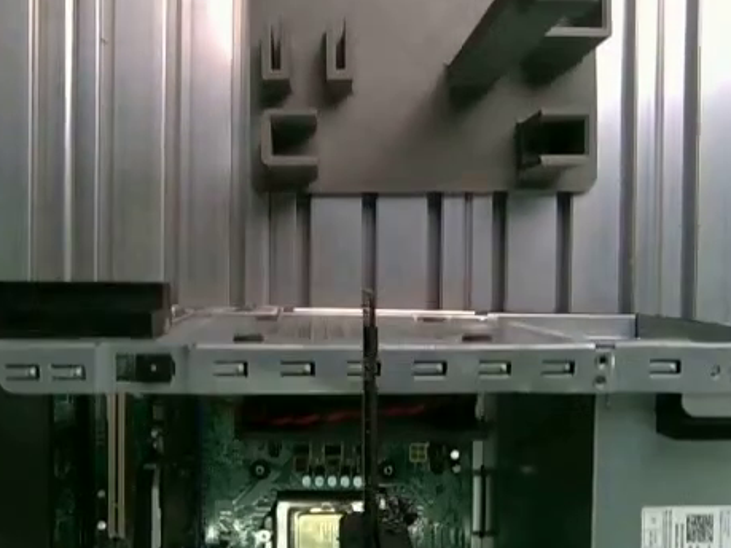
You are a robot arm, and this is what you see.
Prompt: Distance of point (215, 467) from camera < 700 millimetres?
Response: Yes.

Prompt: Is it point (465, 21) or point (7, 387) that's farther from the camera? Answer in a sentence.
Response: The farther one is point (465, 21).

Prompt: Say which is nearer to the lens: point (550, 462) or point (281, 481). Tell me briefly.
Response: Should be point (550, 462).

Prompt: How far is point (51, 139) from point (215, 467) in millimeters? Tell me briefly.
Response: About 215 millimetres apart.

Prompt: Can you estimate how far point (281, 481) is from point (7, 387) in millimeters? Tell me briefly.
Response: Close to 196 millimetres.

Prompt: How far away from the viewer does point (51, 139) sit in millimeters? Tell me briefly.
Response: Depth: 363 millimetres.

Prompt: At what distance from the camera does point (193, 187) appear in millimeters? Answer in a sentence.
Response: Its depth is about 370 millimetres.

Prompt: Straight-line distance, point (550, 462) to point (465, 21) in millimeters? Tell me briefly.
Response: Around 253 millimetres.

